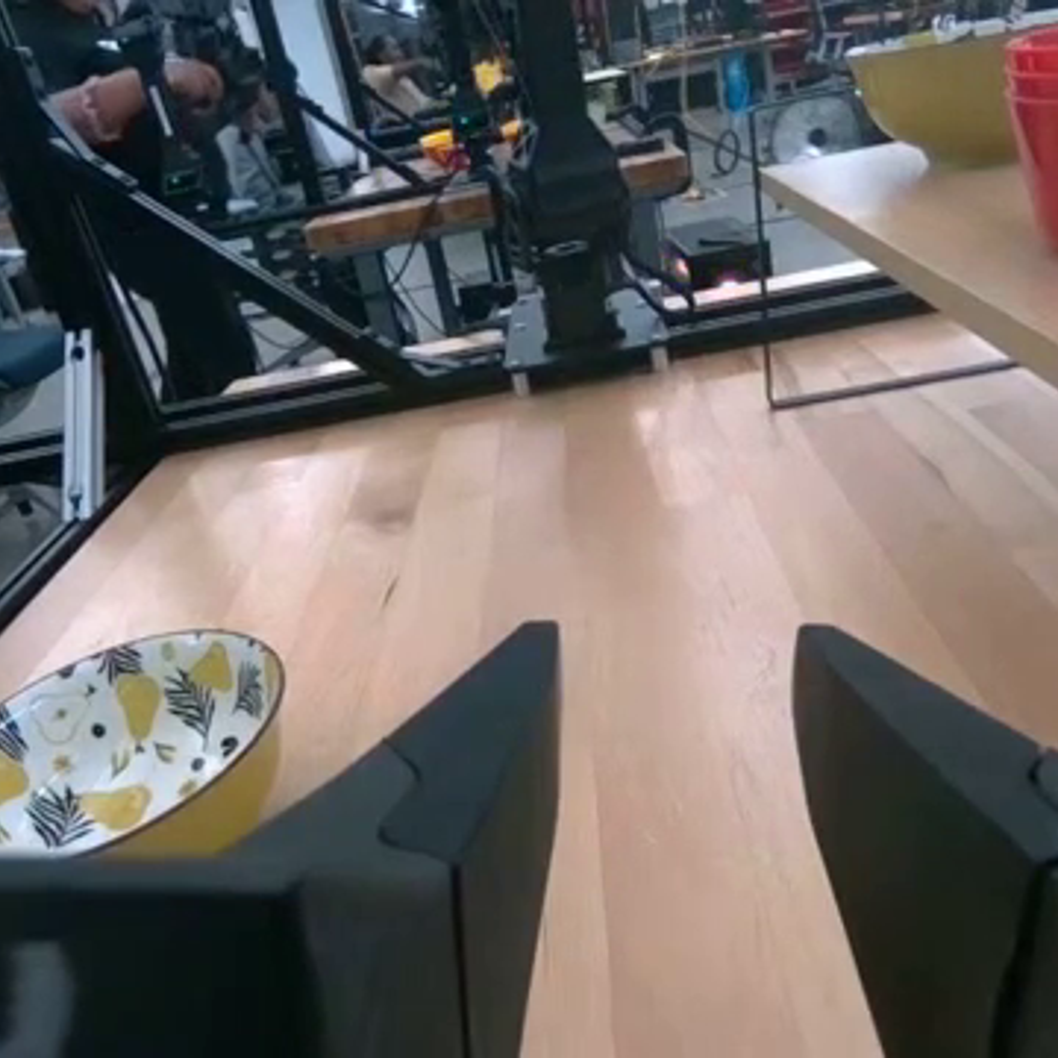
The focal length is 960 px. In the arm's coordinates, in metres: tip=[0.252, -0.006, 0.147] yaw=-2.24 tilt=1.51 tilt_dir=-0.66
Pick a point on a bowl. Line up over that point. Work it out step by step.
Bowl: at (121, 762)
Where the gripper would land: below the picture
Offset right in the picture ~ -0.216 m
Offset up in the picture ~ 0.207 m
Picture right, in the arm's axes = (cos(yaw), sin(yaw)) = (cos(-2.24), sin(-2.24)) = (-0.620, -0.784)
Picture up, in the arm's axes = (-sin(yaw), cos(yaw)) = (0.784, -0.620)
Move = offset right * picture right + offset up * picture up = -0.216 * (-0.620, -0.784) + 0.207 * (0.784, -0.620) = (0.296, 0.041) m
Target = tip + move = (0.252, -0.006) + (0.296, 0.041) = (0.548, 0.035) m
Length of the move = sqrt(0.296**2 + 0.041**2) = 0.299 m
Lined up already (within 0.02 m)? 0.299 >= 0.02, so no
